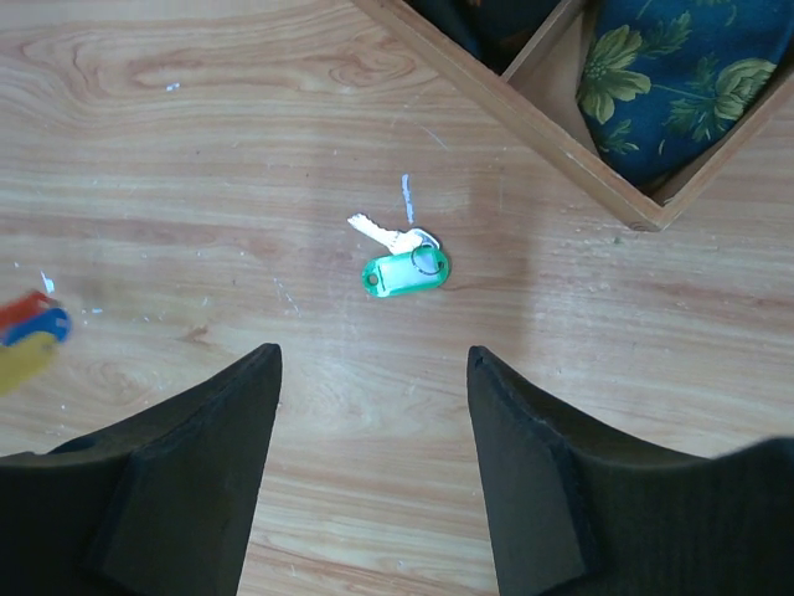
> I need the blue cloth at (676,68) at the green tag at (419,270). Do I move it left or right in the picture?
left
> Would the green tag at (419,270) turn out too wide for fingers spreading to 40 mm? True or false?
false
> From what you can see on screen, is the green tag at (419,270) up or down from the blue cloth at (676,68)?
down
